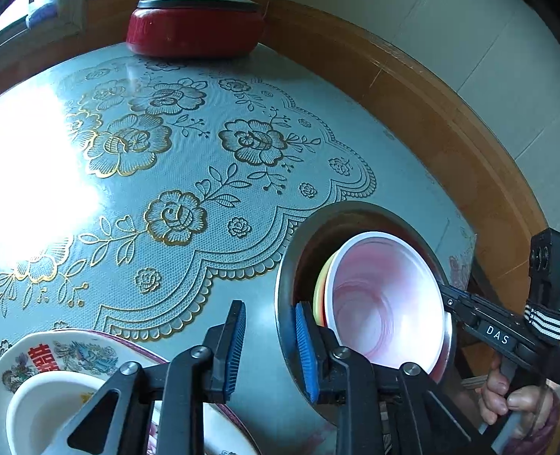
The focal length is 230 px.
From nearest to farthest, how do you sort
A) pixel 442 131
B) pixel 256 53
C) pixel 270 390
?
pixel 270 390
pixel 256 53
pixel 442 131

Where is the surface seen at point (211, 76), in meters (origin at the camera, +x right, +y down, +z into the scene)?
(-0.120, -0.279, 0.352)

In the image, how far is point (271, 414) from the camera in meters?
0.137

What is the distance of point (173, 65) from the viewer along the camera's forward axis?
351 millimetres

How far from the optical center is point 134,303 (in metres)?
0.147

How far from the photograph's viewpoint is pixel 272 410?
139mm

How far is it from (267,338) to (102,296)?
13.7cm

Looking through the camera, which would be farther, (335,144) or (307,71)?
(307,71)

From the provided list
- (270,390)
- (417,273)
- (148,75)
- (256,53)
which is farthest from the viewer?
(256,53)

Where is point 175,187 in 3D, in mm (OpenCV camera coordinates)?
(-102, -41, 211)

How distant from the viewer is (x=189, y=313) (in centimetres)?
15.9

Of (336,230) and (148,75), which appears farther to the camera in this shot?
(148,75)

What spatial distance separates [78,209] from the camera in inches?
6.42

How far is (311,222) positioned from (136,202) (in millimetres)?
159

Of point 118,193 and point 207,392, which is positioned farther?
point 118,193

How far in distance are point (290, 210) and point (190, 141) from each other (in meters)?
0.144

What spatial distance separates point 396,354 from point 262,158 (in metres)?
0.247

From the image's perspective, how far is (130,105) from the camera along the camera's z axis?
256 millimetres

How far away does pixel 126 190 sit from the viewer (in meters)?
0.191

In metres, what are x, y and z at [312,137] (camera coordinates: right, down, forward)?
(0.049, -0.133, 0.327)

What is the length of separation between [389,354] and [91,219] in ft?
0.953

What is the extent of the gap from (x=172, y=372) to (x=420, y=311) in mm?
190

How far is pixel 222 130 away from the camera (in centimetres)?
27.6
